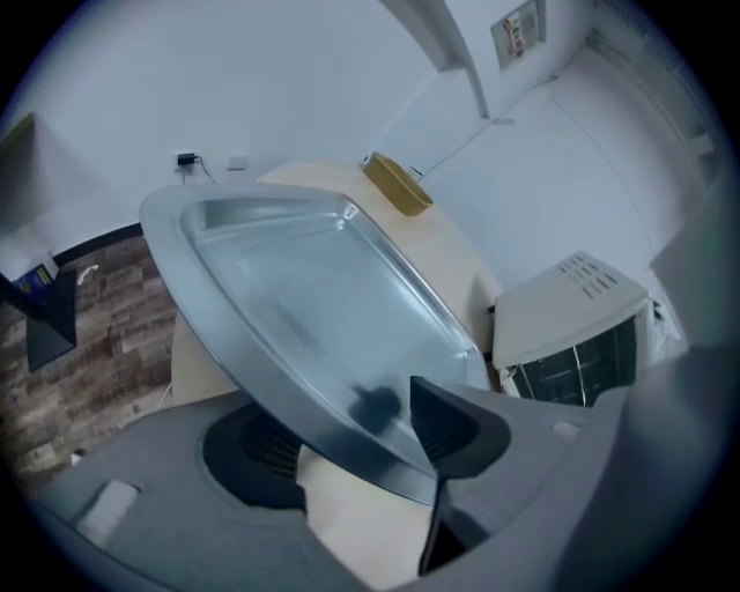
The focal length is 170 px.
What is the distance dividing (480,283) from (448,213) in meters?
1.277

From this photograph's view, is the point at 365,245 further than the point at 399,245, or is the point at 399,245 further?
the point at 399,245

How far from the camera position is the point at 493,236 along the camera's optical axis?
4.156 ft

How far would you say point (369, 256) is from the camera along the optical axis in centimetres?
19.8

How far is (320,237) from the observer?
0.165m

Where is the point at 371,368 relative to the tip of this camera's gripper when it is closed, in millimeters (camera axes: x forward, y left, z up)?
(24, 3, -7)

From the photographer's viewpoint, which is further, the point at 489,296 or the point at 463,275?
the point at 489,296

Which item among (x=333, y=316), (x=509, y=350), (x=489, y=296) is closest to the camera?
(x=333, y=316)

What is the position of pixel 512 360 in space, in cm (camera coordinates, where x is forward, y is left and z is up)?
(20.5, -21.8, -9.8)

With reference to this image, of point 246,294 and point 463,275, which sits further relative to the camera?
point 463,275

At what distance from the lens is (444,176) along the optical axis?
1300 millimetres

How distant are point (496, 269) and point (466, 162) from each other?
0.973m

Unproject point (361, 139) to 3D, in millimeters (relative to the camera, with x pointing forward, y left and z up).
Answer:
(884, 26, 969)

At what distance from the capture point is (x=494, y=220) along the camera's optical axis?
121.8 centimetres

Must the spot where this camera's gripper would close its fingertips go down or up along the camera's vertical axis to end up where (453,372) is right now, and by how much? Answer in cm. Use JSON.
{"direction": "down", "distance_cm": 2.4}

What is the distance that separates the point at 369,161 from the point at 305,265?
0.321m

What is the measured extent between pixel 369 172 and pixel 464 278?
12.50 inches

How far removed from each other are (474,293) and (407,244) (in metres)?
0.225

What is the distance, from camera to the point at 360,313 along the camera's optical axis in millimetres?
153

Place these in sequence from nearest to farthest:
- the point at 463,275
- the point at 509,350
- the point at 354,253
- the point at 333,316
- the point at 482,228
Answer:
the point at 333,316
the point at 354,253
the point at 509,350
the point at 463,275
the point at 482,228

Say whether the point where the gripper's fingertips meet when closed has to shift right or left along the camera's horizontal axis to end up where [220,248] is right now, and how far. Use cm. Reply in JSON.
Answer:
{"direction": "left", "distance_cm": 10.5}

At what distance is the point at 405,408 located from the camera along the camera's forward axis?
0.123 metres

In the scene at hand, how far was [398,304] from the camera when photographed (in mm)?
188

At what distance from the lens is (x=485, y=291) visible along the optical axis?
438mm

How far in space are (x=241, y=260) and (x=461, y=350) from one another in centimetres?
26.8

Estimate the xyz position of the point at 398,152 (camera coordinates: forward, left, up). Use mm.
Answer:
(1042, -236, 1020)

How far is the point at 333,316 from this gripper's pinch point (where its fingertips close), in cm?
5.8
